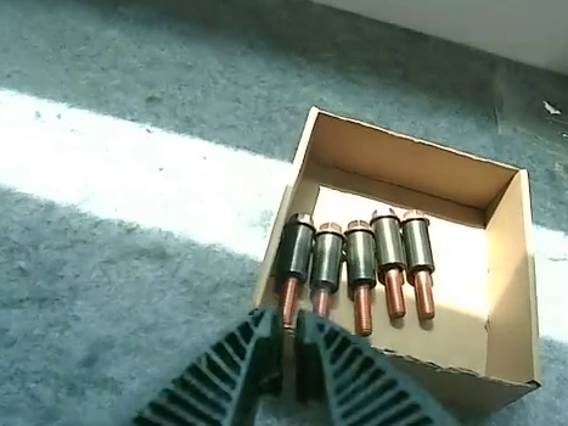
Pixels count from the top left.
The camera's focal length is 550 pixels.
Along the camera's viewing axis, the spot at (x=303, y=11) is 49.7 cm out.
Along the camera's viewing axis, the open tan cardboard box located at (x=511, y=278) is 32.8 cm out.
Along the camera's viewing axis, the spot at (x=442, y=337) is 33.0 cm out.
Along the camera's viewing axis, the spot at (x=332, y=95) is 44.2 cm out.
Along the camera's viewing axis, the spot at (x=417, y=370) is 26.9 cm out.
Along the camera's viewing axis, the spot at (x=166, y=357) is 29.9 cm out.
